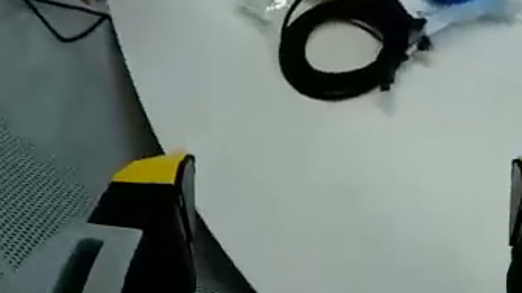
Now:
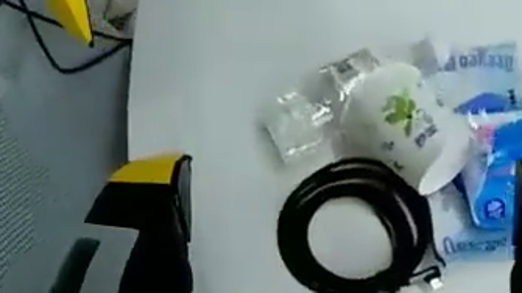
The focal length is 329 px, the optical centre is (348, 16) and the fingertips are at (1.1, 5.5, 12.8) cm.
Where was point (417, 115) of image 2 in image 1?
out of view
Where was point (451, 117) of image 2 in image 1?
out of view
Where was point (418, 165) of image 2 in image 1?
out of view
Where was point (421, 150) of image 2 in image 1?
out of view
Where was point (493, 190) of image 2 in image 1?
out of view
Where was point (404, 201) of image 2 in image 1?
[373, 4]
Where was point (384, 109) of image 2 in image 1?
out of view
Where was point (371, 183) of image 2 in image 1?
out of view
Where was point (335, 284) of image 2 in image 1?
[344, 84]
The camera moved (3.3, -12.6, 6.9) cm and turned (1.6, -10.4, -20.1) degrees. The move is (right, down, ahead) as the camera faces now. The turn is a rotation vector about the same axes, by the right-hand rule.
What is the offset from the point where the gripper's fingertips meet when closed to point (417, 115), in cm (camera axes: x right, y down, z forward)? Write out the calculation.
Match in image 1: out of view, so can't triangulate
Depth by eye ≈ 20.3 cm
Right of the camera ≈ 4.4 cm
Down from the camera ≈ 6.4 cm
Offset = (right, down, depth) − fingertips = (4.4, 6.4, 20.3) − (1.1, 5.5, 12.8) = (3.3, 0.9, 7.5) cm
Between the fingers? no
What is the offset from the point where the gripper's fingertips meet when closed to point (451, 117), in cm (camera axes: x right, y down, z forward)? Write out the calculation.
Match in image 1: out of view, so can't triangulate
Depth by eye ≈ 20.1 cm
Right of the camera ≈ 6.7 cm
Down from the camera ≈ 6.6 cm
Offset = (right, down, depth) − fingertips = (6.7, 6.6, 20.1) − (1.1, 5.5, 12.8) = (5.6, 1.1, 7.3) cm
Between the fingers? no
